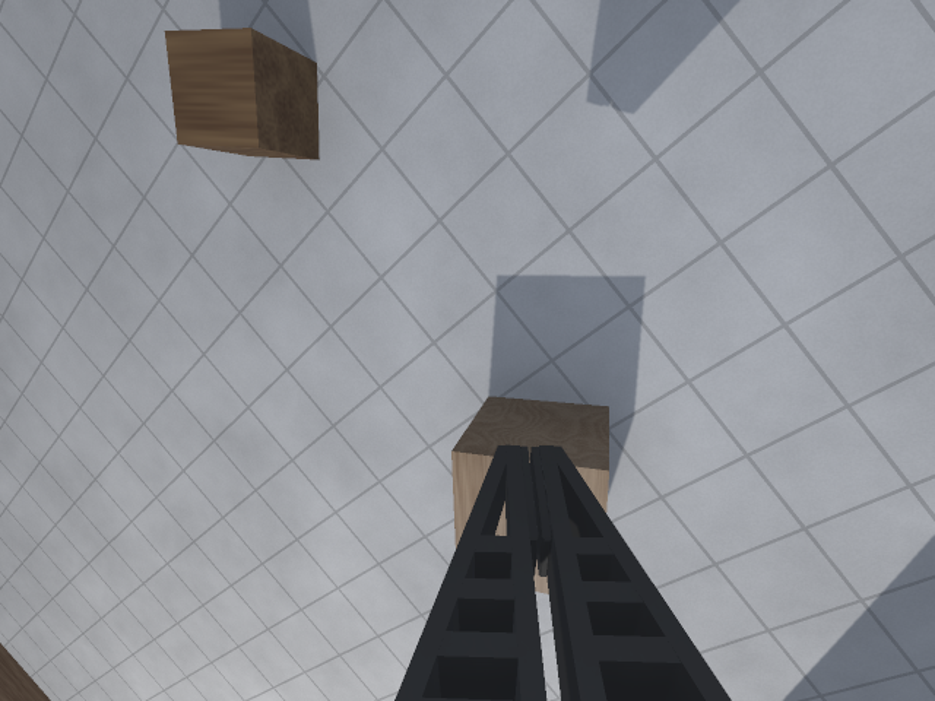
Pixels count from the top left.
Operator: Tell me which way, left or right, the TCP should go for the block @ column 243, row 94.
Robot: Easy: left.
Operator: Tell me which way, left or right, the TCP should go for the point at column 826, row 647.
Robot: Easy: right.
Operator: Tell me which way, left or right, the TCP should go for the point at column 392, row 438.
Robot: Easy: left.
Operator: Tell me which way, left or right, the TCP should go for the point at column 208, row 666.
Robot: Easy: left.
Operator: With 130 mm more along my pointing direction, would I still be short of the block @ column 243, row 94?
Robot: No.
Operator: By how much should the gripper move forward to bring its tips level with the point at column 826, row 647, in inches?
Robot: I'd say 1 in.
